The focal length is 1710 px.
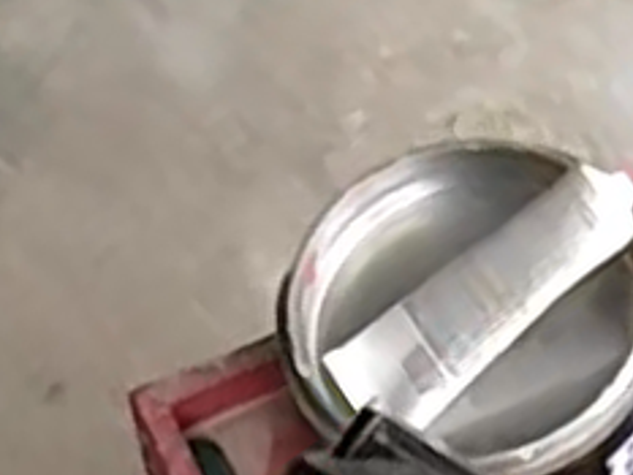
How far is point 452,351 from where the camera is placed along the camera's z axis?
2.152 ft

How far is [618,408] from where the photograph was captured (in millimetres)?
637

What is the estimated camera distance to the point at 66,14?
71.77 inches

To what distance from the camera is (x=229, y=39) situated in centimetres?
183.3

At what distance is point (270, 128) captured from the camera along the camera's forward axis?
181.3cm

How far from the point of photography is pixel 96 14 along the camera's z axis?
71.27 inches

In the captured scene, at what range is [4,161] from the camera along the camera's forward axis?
174.2 centimetres

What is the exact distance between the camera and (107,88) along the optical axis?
1.784m

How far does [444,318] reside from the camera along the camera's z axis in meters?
0.660
